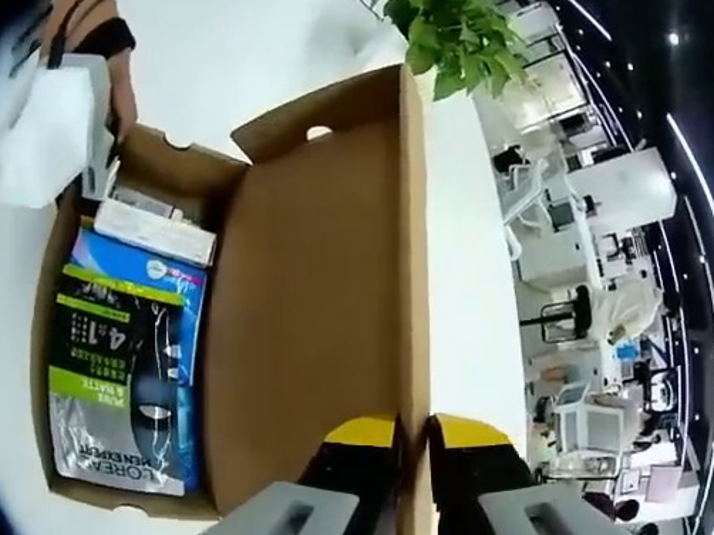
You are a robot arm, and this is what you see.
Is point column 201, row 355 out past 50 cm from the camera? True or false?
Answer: False.
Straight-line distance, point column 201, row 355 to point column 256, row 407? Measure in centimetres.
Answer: 8.4 cm.
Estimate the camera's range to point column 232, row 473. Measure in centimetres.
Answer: 16.1 cm.
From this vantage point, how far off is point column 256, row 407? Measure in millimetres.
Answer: 164 mm.
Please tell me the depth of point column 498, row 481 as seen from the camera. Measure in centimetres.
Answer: 5.5 cm.
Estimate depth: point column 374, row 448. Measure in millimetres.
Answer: 78 mm.
